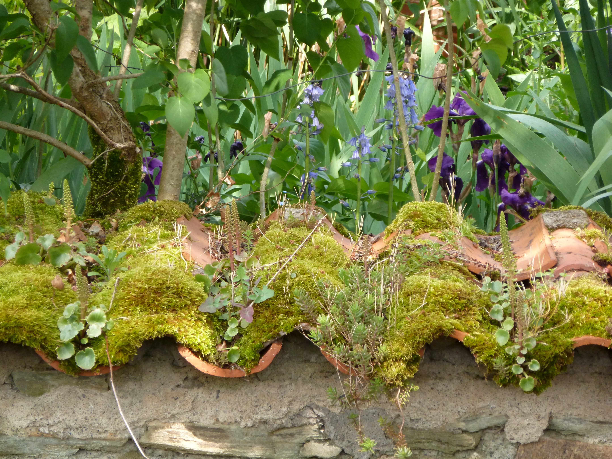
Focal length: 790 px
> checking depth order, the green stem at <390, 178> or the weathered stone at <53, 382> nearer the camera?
weathered stone
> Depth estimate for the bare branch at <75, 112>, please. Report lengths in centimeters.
148.9
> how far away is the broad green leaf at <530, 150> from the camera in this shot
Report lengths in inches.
62.7
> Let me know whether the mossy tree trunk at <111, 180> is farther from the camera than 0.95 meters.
yep
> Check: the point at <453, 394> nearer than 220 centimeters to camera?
yep
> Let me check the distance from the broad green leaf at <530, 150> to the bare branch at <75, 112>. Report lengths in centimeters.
89.4
